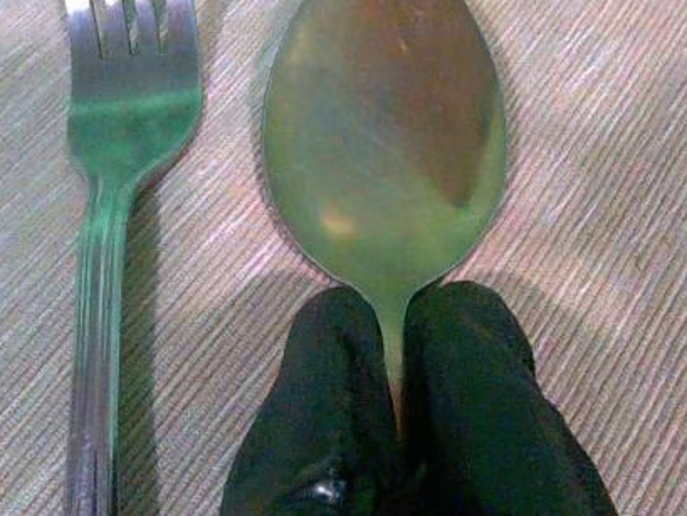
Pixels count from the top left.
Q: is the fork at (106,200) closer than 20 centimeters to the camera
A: yes
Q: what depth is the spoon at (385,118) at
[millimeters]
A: It's about 109 millimeters away.
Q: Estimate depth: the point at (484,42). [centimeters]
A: I'd say 12.2 centimeters.
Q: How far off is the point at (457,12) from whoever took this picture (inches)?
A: I'd estimate 4.8 inches.
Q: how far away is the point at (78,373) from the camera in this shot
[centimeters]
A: It's 9.9 centimeters away.
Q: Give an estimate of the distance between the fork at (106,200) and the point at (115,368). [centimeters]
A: Around 2.9 centimeters.
